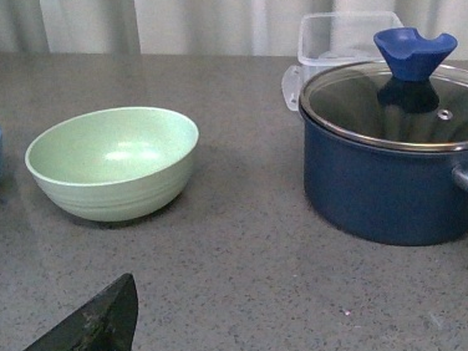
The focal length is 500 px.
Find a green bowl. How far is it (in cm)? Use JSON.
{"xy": [113, 159], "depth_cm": 45.2}
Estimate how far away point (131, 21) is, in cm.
77.5
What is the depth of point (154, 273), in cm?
34.8
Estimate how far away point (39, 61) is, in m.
0.752
